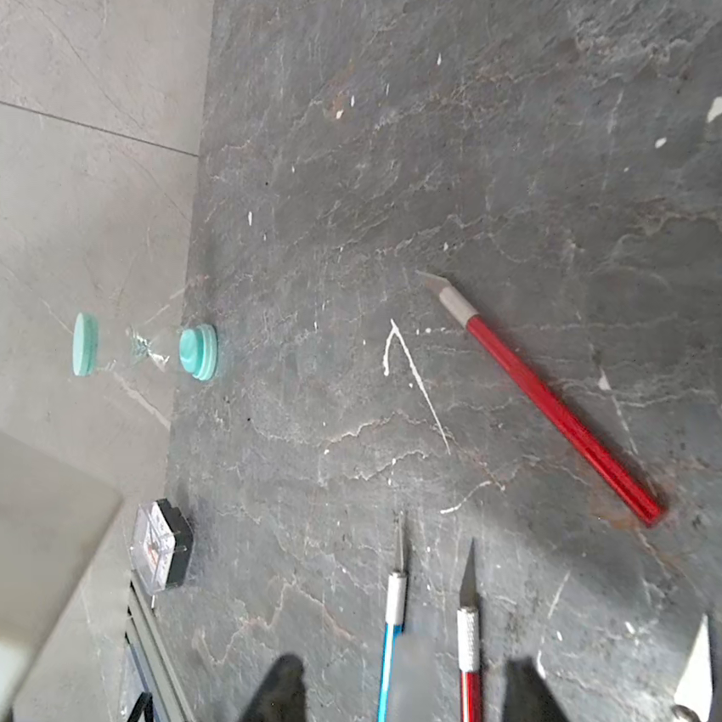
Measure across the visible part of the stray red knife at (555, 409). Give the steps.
Physical size ≈ 12.6 cm
Edge pixels: (429, 273), (658, 520)
Apparent size = √((658 - 429)² + (520 - 273)²) = 337 px
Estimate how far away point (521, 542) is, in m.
0.20
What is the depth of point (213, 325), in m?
0.47
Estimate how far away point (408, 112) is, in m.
0.27
